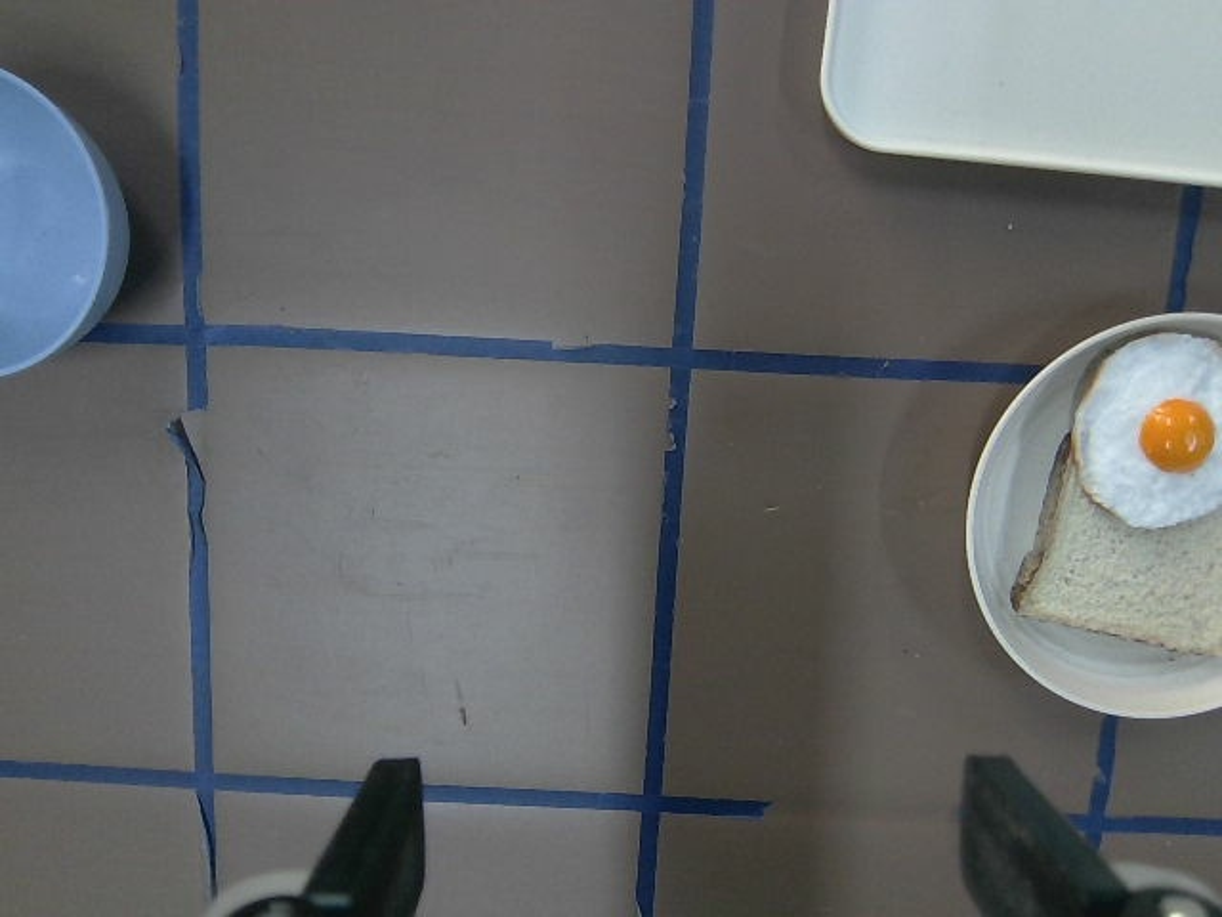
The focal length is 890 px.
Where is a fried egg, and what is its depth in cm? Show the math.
Position in the image: (1148, 415)
Edge pixels: (1146, 337), (1146, 528)
Span in pixels = 528 - 337 = 191 px
Actual span ≈ 9.0 cm
Depth = focal length * actual span / span in pixels = 890 * 9.0 / 191 = 41.9 cm
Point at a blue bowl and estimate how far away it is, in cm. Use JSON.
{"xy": [62, 199], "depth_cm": 41.6}
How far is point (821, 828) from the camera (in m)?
0.475
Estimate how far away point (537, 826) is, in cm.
47.5
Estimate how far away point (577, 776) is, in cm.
47.1
